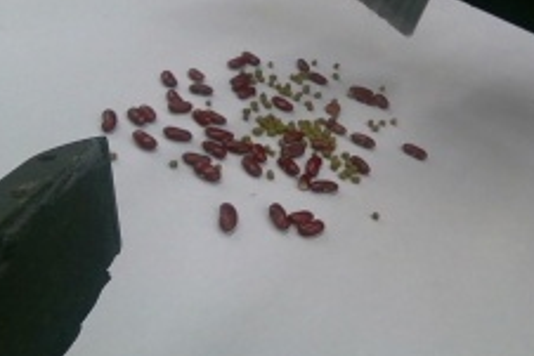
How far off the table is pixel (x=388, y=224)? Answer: Roughly 0.0 cm.
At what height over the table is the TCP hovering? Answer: Roughly 12.6 cm.
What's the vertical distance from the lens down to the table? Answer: Roughly 19.2 cm.
